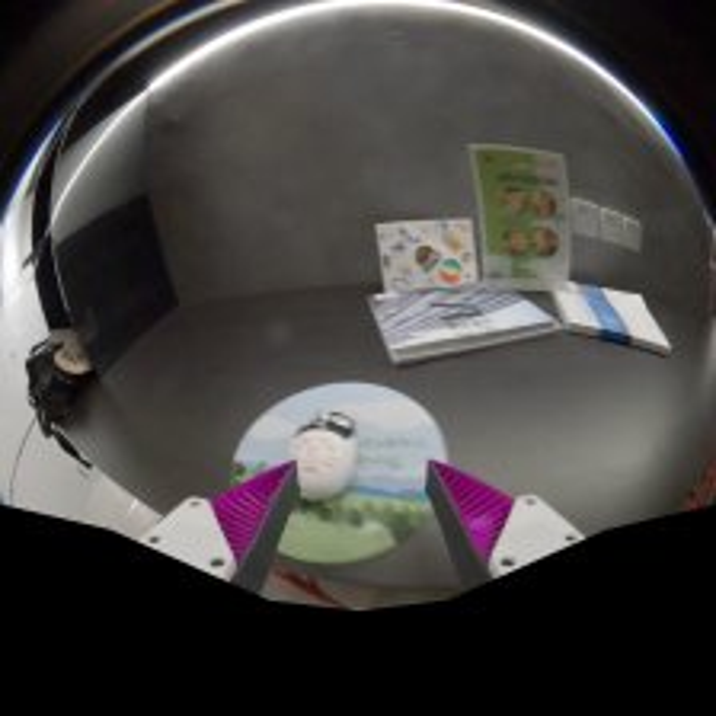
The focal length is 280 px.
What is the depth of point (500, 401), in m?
0.297
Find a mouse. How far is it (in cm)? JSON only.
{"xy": [327, 458], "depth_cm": 22.4}
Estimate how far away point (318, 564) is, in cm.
17.7
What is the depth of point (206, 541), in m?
0.067
